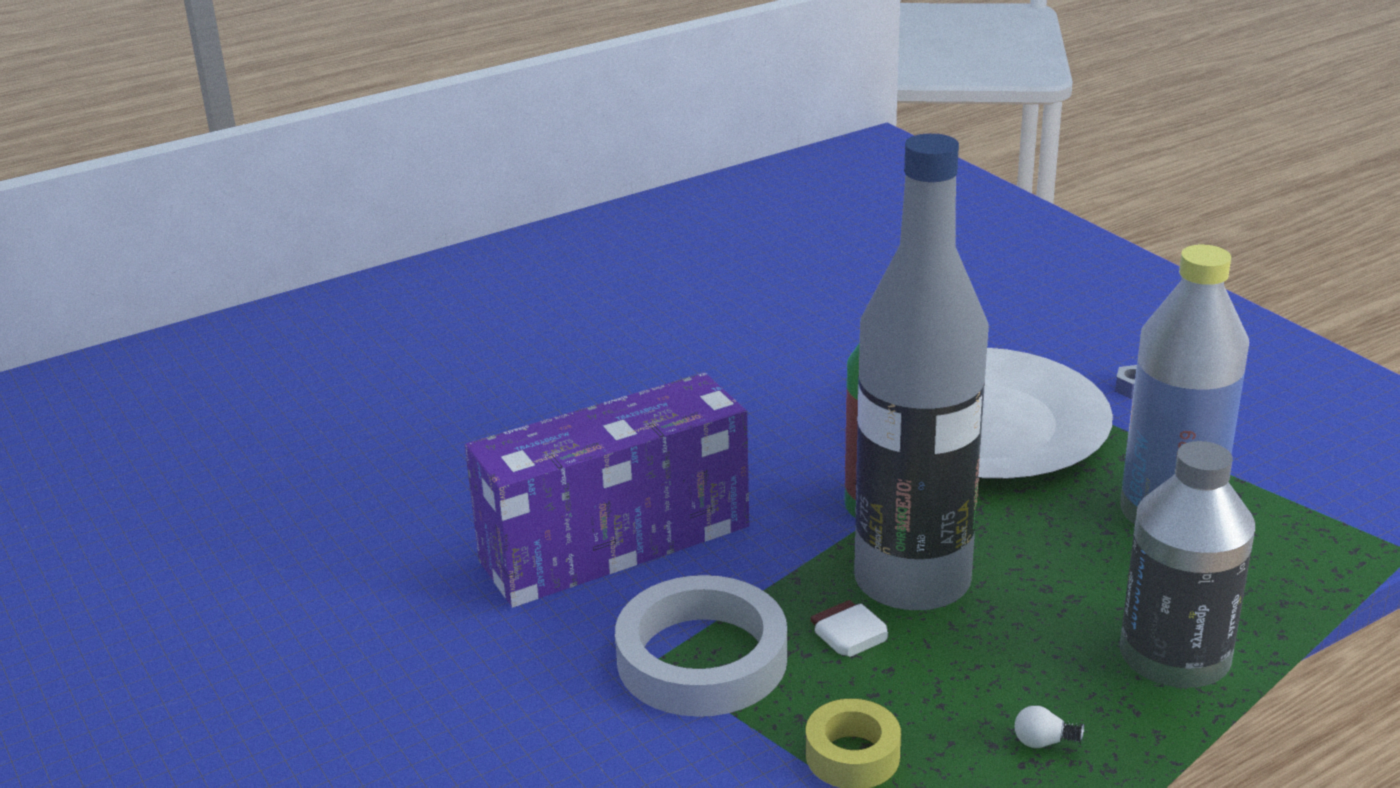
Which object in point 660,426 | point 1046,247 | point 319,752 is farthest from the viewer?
point 1046,247

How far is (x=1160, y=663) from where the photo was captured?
3.219 feet

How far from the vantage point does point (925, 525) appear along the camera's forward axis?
102.0cm

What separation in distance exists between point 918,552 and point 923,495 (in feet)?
0.14

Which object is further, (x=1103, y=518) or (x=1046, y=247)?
(x=1046, y=247)

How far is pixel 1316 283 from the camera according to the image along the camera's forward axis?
2984mm

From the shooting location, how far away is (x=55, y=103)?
12.981 ft

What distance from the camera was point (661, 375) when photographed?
131.7 cm

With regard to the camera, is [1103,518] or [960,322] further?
[1103,518]

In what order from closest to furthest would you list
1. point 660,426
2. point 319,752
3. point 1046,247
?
point 319,752
point 660,426
point 1046,247

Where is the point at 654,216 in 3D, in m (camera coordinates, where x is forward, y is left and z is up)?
(1.571, 0.043, 0.168)

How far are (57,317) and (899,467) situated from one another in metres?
0.75

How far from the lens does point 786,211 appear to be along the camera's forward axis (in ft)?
5.16

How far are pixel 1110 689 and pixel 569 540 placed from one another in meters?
0.35

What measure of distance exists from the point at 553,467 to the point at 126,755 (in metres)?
0.30

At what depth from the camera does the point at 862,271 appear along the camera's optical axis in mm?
1461

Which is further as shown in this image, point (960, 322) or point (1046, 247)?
point (1046, 247)

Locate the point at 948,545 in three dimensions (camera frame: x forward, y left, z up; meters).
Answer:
(1.033, -0.154, -0.094)

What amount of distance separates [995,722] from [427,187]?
2.528 feet

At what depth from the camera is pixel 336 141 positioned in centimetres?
142.6

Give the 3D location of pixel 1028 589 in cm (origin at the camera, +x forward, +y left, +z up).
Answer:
(106.9, -21.1, -12.6)

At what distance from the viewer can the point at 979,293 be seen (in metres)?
1.42

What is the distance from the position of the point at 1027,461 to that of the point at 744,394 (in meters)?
0.23
